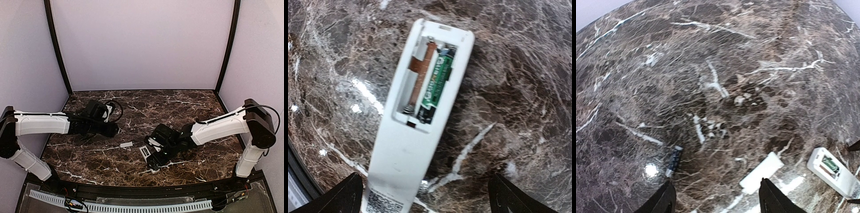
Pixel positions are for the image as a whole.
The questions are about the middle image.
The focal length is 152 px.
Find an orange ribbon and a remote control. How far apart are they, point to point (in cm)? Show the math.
Orange ribbon: at (421, 71), depth: about 8.3 cm
Remote control: at (401, 155), depth: about 8.4 cm
Gap in the image plane: about 4.9 cm
Depth gap = 8.4 - 8.3 = 0.1 cm
Distance = sqrt(gap in the image plane^2 + depth gap^2) = sqrt(4.9^2 + 0.1^2) = 4.9 cm
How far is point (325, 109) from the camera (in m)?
0.12
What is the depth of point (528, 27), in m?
0.08
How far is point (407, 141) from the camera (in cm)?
8.3
